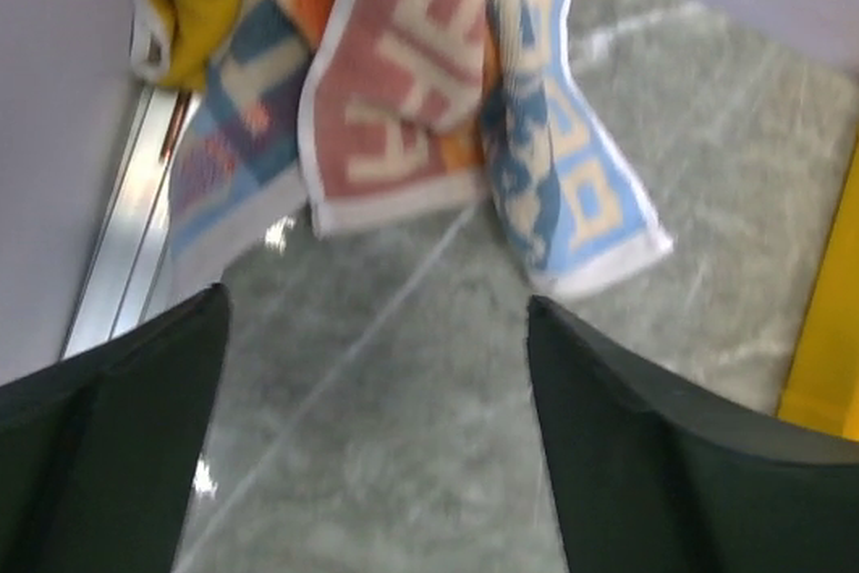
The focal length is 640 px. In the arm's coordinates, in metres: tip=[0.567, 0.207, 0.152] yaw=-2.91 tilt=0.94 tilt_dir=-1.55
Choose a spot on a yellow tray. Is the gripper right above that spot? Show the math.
Yellow tray: pixel (846, 377)
Going straight down, the gripper lands at: (305, 280)
Error right in the image ≈ 0.259 m
Error up in the image ≈ -0.048 m
Image right, in the arm's axes = (cos(yaw), sin(yaw)) = (cos(-2.91), sin(-2.91)) = (-0.973, -0.230)
Image up, in the arm's axes = (-sin(yaw), cos(yaw)) = (0.230, -0.973)
Move = error right × image right + error up × image up = 0.259 × (-0.973, -0.230) + (-0.048) × (0.230, -0.973) = (-0.263, -0.013) m
Goal = tip + move = (0.567, 0.207) + (-0.263, -0.013) = (0.304, 0.194) m
Distance to move = √((-0.263)² + (-0.013)²) = 0.263 m
Lined up (within 0.02 m)? 0.263 ≥ 0.02, so no
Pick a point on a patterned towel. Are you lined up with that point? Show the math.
Patterned towel: pixel (343, 106)
Going straight down, the gripper lands at: (305, 280)
Error right in the image ≈ 0.008 m
Error up in the image ≈ 0.066 m
Image right, in the arm's axes = (cos(yaw), sin(yaw)) = (cos(-2.91), sin(-2.91)) = (-0.973, -0.230)
Image up, in the arm's axes = (-sin(yaw), cos(yaw)) = (0.230, -0.973)
Move = error right × image right + error up × image up = 0.008 × (-0.973, -0.230) + 0.066 × (0.230, -0.973) = (0.007, -0.066) m
Goal = tip + move = (0.567, 0.207) + (0.007, -0.066) = (0.574, 0.141) m
Distance to move = √(0.007² + (-0.066)²) = 0.066 m
Lined up (within 0.02 m)? 0.066 ≥ 0.02, so no
